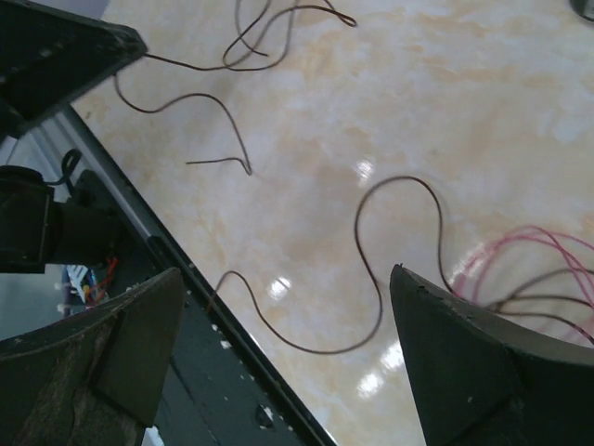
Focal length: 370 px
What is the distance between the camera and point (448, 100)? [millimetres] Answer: About 240 mm.
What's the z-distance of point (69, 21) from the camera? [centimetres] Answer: 18.5 cm or so.
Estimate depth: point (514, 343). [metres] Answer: I'd estimate 0.076 m.
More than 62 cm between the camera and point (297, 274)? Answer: no
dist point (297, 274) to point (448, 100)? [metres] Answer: Around 0.162 m, point to point.
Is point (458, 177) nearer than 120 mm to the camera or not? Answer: no
